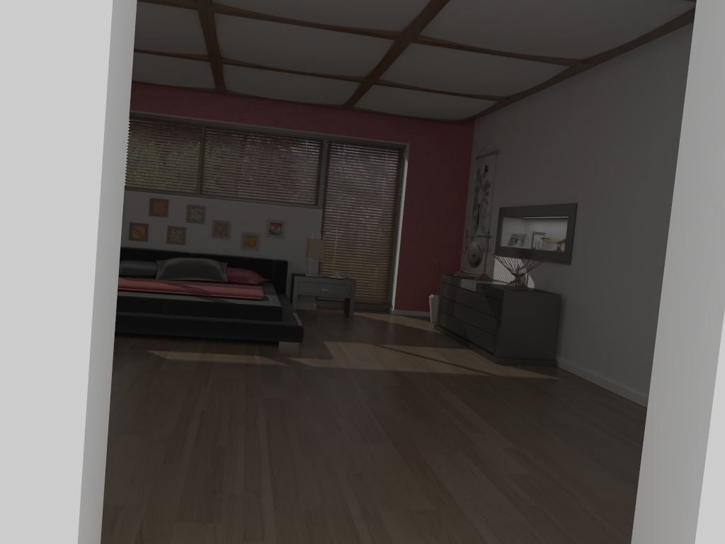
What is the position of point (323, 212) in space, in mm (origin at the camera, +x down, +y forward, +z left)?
(-725, 7705, 482)

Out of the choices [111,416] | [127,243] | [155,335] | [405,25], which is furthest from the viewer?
[127,243]

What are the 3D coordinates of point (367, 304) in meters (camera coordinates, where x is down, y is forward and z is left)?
(0.40, 7.86, -0.06)

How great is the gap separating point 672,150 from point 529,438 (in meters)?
2.17

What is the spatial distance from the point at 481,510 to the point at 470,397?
1.69 meters

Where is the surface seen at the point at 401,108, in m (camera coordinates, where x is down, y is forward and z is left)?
(-1.75, 6.71, -0.41)

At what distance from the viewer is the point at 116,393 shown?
10.9ft

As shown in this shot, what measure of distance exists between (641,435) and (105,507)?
2.74 meters

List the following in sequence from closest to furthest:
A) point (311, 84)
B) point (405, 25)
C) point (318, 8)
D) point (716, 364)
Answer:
point (716, 364)
point (318, 8)
point (405, 25)
point (311, 84)

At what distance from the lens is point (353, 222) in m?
7.78

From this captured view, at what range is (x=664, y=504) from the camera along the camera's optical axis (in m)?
1.40

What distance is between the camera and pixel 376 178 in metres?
7.78

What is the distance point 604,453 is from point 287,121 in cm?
544

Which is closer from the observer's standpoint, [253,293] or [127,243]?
[253,293]

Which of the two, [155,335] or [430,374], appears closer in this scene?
[430,374]

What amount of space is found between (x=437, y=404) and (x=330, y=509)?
161 cm

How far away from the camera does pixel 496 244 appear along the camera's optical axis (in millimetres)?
6740

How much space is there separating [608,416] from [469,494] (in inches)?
68.6

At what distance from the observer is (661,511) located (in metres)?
1.41

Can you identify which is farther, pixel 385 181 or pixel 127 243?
pixel 385 181

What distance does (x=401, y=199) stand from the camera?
7.85 meters

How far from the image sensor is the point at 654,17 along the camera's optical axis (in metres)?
3.65

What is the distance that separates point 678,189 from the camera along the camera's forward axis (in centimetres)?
143
